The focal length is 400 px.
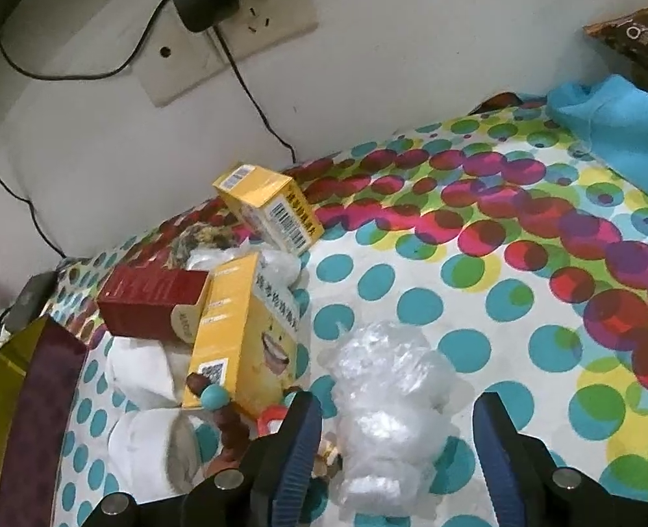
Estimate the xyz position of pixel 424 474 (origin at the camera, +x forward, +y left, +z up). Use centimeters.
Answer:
(12.9, -3.5, -7.8)

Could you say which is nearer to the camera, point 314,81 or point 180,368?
point 180,368

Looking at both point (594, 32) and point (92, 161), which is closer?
point (594, 32)

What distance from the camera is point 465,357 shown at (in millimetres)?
170

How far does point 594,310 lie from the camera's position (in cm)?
15.3

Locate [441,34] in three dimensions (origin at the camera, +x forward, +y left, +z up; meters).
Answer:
(0.273, -0.085, 0.187)

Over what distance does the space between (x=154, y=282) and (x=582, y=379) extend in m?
0.21

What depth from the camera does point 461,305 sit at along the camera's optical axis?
190mm

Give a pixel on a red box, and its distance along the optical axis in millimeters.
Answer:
(150, 294), 194 millimeters

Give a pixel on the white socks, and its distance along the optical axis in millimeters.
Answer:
[150,437], 172 millimeters

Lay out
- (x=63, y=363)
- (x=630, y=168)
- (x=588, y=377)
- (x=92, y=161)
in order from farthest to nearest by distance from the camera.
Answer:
1. (x=92, y=161)
2. (x=63, y=363)
3. (x=630, y=168)
4. (x=588, y=377)

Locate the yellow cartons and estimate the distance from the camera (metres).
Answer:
(241,340), 0.174 metres

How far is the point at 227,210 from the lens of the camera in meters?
0.38

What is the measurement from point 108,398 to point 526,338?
0.996 ft

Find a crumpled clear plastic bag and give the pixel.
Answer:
(391,411)

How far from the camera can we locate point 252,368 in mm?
173

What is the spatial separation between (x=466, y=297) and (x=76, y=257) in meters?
0.55

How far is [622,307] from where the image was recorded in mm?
146

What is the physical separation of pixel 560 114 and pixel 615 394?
0.21 meters

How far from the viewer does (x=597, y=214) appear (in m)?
0.19

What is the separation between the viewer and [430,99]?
1.039 feet
